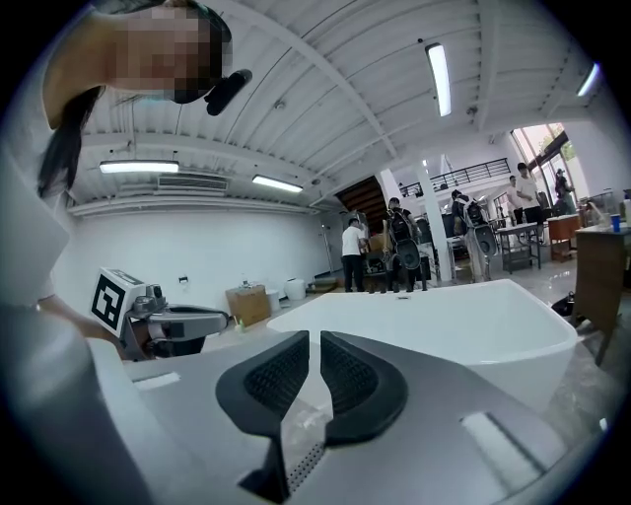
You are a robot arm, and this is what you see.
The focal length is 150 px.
Tell which is farther away: pixel (377,224) or pixel (184,200).
Pixel (377,224).
depth from camera for pixel (376,179)
In feet, please.
11.2 feet.
Find the depth of pixel (226,211). In feet, please.
10.1 feet.
I'd like the distance from the camera to pixel (268,253). In feet, please.
12.2 feet.
How big is the depth gap between pixel (318,289) and pixel (243,239) (feet)?
1.8 feet.
